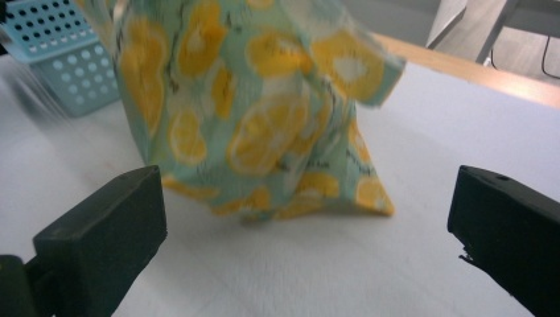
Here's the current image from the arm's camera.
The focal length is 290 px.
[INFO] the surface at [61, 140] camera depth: 12.9in
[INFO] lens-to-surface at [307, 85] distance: 6.3in
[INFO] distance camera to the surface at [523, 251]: 2.6in
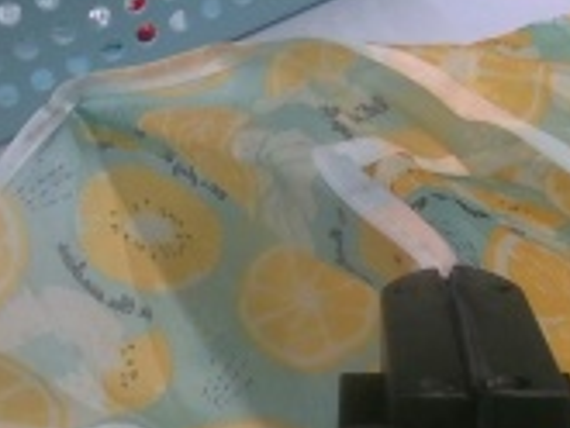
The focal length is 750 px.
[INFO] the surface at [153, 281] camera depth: 9.1in
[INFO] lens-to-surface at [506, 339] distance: 3.5in
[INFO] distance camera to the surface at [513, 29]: 12.1in
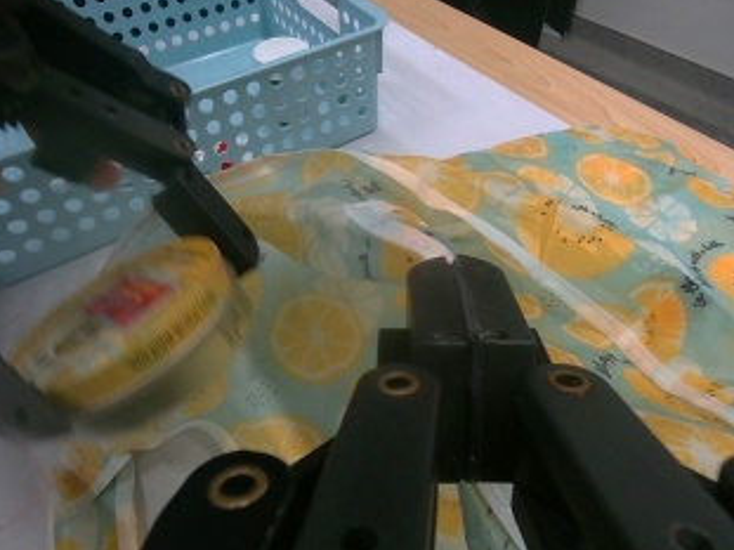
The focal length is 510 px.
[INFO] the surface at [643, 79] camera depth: 61.8in
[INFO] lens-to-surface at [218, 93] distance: 11.9in
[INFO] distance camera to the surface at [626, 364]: 9.5in
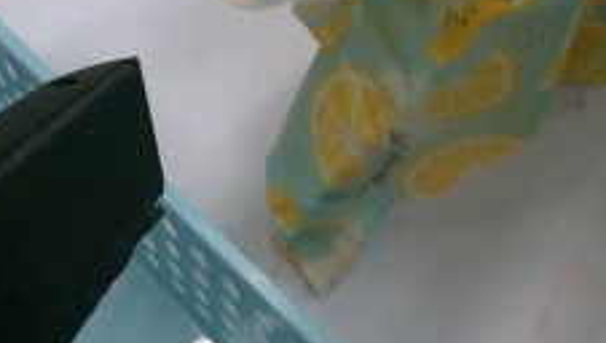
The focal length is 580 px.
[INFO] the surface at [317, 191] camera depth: 8.7in
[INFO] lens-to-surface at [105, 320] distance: 10.0in
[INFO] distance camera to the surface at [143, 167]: 3.4in
